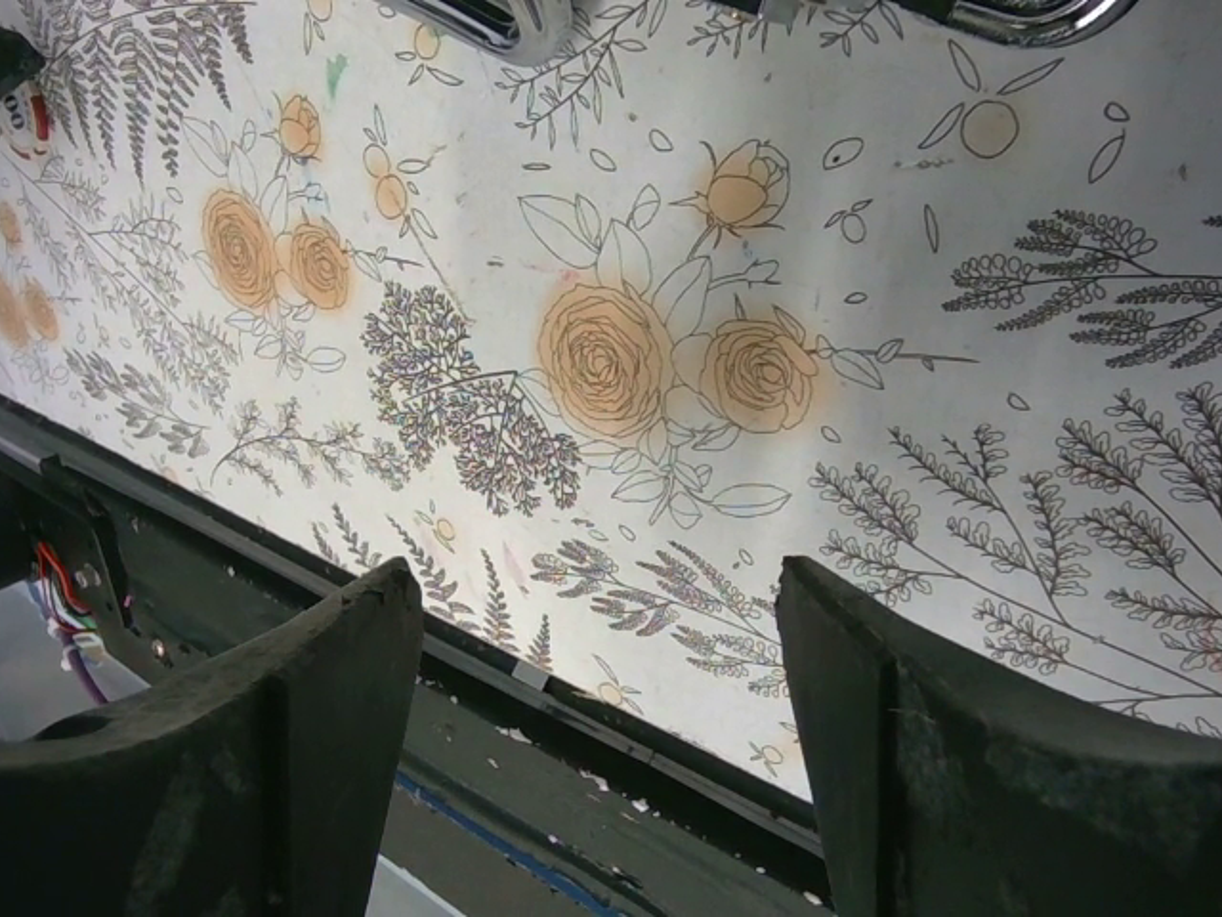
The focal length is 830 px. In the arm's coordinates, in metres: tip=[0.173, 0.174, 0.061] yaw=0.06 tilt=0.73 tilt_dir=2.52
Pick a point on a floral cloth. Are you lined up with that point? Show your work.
Floral cloth: at (902, 300)
Spot straight below the gripper: (744, 458)
Gap right in the image ~ 0.031 m
Gap up in the image ~ 0.041 m
Image right, in the arm's axes = (cos(yaw), sin(yaw)) = (cos(0.06), sin(0.06)) = (0.998, 0.060)
Image up, in the arm's axes = (-sin(yaw), cos(yaw)) = (-0.060, 0.998)
Move = gap right * image right + gap up * image up = 0.031 * (0.998, 0.060) + 0.041 * (-0.060, 0.998) = (0.028, 0.043) m
Goal = tip + move = (0.173, 0.174) + (0.028, 0.043) = (0.201, 0.217) m
Distance to move = sqrt(0.028**2 + 0.043**2) = 0.051 m
Lined up (within 0.02 m)? 0.051 >= 0.02, so no
